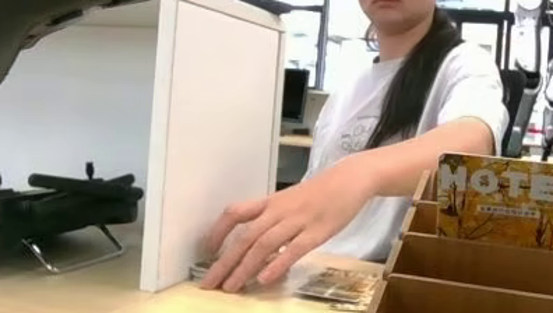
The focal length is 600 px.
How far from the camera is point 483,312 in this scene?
0.20m

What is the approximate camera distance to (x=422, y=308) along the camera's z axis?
207 millimetres

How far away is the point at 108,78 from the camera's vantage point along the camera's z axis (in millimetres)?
653

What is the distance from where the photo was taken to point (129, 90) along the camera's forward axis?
2.124 ft

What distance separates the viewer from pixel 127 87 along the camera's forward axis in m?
0.65

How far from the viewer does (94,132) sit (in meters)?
0.66
